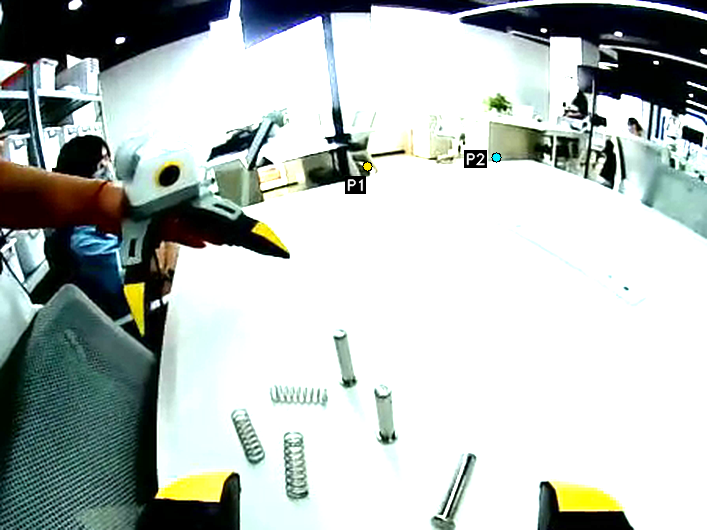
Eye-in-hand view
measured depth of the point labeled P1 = 255.3 cm
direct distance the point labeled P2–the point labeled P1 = 193.6 cm
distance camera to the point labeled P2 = 357.6 cm
